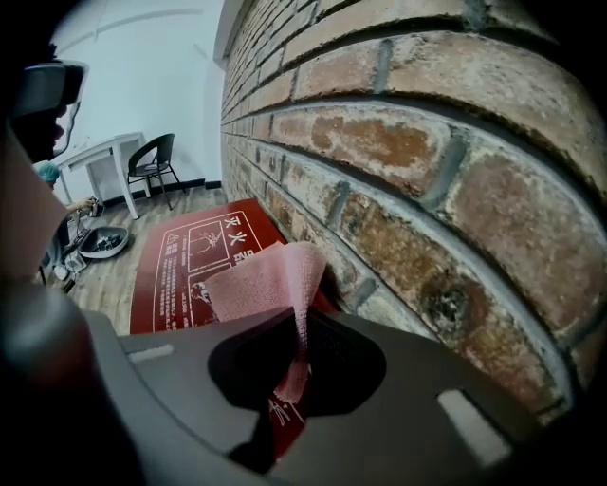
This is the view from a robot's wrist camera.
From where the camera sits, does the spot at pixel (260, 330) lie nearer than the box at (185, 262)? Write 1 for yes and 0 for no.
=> 1
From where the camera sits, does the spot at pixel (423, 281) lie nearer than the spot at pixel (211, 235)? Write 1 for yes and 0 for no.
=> 1
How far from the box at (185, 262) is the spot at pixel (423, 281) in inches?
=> 8.5 in
